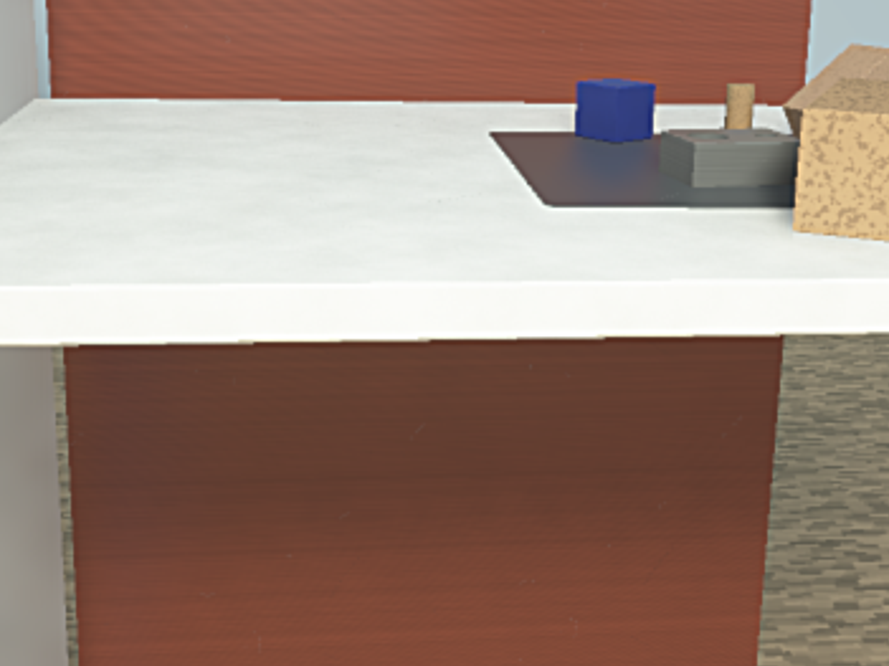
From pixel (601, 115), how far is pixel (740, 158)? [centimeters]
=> approximately 18.8 cm
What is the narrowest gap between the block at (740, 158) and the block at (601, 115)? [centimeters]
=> approximately 11.5 cm
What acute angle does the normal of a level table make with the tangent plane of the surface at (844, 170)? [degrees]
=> approximately 0°
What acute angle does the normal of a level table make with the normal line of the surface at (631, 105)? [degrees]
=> approximately 90°
